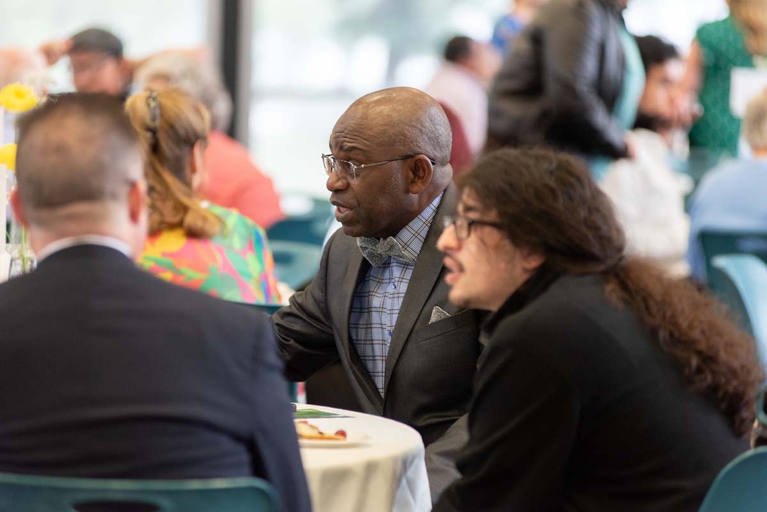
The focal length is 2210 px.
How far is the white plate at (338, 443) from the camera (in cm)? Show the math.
Edge pixels: (298, 442), (369, 440)
Actual span: about 13.0 cm
Span in pixels = sqrt((369 - 298)^2 + (442 - 440)^2) = 71 px
Distance = focal length * actual span / span in pixels = 2210 * 13.0 / 71 = 404.6 cm
